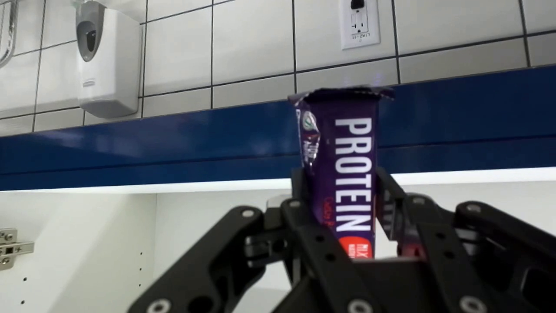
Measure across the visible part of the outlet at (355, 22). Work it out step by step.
Physical size ~ 7.4 cm
Edges: (340, 24), (378, 21)
Apparent size = sqrt((378 - 340)**2 + (24 - 21)**2) = 38 px
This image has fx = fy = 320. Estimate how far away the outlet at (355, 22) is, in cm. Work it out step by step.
Depth = focal length * physical size / apparent size = 320 * 7.4 / 38 = 62.3 cm
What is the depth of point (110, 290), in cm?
59.4
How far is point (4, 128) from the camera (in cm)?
96.6
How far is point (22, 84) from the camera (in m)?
0.965
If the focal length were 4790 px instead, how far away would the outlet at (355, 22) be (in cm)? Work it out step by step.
Depth = focal length * physical size / apparent size = 4790 * 7.4 / 38 = 932.8 cm
